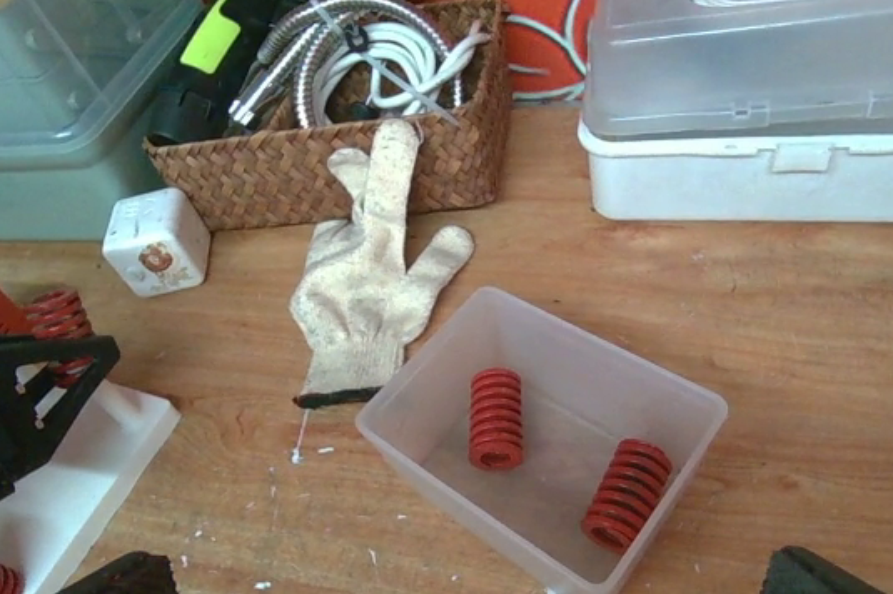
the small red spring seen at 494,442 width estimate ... 0.028 meters
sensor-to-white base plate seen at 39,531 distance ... 0.380 meters
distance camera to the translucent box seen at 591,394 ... 0.356 meters
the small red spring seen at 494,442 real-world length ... 0.057 meters
